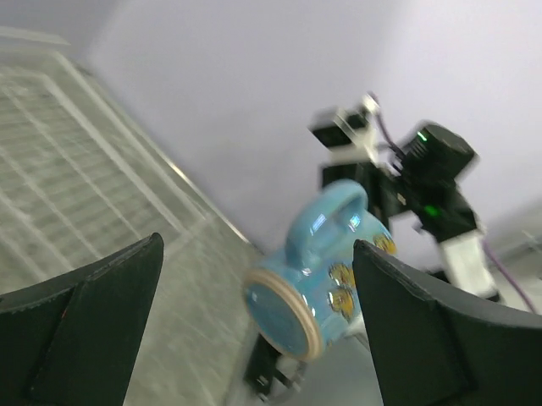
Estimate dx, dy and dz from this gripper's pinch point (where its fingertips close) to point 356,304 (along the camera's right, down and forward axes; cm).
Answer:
(7.0, 5.5, 9.3)

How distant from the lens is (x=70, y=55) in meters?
0.745

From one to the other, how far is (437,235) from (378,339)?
35.9cm

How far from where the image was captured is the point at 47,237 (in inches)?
19.41

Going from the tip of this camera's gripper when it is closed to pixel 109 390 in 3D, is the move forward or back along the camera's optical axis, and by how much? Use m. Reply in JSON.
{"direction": "back", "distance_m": 0.046}

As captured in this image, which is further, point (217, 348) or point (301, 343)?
point (217, 348)

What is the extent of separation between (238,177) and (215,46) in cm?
31.4

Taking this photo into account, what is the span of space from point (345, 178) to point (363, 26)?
46.7 cm

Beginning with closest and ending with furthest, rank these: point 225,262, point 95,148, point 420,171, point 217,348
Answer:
point 420,171
point 217,348
point 95,148
point 225,262

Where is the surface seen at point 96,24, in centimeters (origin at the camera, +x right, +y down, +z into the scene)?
(-38.4, -40.2, 72.8)

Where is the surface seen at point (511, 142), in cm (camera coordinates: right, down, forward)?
(52.7, -13.7, 71.6)

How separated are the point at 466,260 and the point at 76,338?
509 millimetres

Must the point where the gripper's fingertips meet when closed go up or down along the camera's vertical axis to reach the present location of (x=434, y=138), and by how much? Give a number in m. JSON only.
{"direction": "up", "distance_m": 0.090}

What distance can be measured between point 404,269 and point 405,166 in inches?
12.46

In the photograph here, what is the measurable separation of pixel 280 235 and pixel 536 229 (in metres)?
0.624

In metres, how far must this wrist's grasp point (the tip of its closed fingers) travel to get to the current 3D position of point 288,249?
0.088

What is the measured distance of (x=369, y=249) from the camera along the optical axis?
5.07 inches

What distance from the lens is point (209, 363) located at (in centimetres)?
58.2

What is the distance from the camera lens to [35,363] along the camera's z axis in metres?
0.071

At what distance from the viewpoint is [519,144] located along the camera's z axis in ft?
2.342

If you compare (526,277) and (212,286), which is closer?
(212,286)

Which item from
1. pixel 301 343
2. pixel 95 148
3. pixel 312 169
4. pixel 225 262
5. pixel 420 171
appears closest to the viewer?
pixel 301 343

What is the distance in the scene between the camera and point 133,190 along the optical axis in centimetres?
67.8

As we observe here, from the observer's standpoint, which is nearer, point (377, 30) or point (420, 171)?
point (420, 171)

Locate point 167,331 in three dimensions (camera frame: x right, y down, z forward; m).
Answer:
(-0.173, 0.214, 0.556)

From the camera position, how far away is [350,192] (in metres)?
0.252

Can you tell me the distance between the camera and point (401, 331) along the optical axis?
0.307ft
